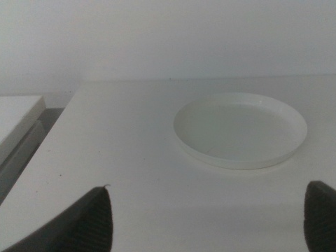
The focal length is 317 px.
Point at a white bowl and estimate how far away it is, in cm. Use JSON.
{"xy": [240, 129], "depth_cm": 45.8}
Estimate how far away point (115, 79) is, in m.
0.619
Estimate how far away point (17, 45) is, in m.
0.576
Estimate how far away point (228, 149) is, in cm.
41.7
